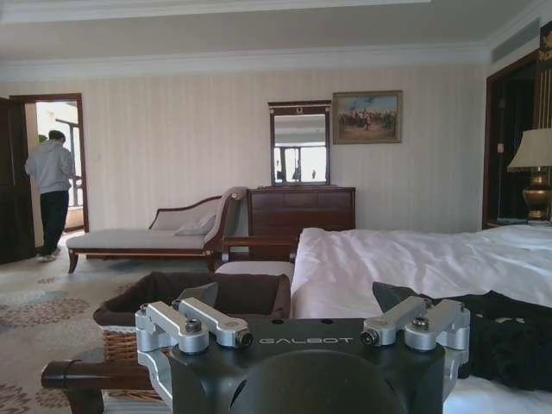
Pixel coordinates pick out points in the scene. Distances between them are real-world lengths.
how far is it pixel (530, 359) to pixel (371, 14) 3254 millimetres.
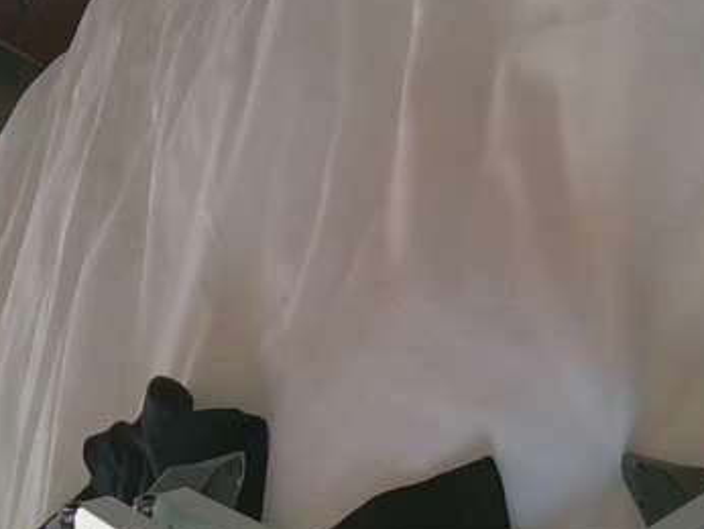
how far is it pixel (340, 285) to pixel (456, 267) 68 millimetres.
